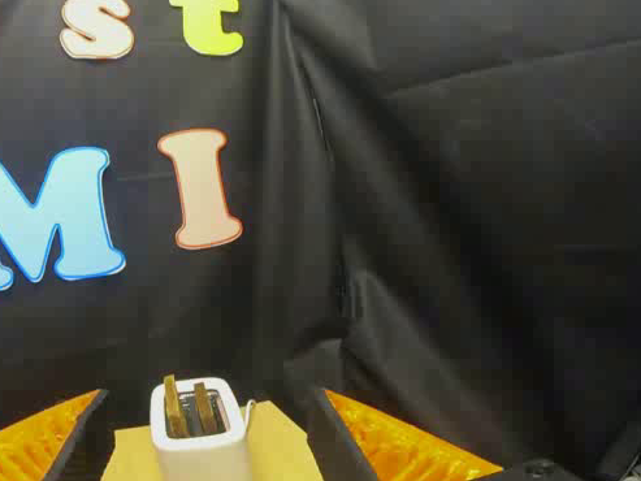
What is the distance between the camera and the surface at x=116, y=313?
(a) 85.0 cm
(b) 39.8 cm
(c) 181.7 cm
(a)
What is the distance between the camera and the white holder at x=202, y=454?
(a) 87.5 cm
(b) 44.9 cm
(b)
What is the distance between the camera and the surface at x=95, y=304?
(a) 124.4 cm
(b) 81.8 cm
(b)
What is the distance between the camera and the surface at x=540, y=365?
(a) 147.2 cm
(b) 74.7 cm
(b)
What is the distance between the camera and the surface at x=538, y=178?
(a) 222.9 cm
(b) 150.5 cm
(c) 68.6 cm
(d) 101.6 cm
(c)
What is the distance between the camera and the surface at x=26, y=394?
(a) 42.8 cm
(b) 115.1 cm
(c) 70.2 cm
(c)
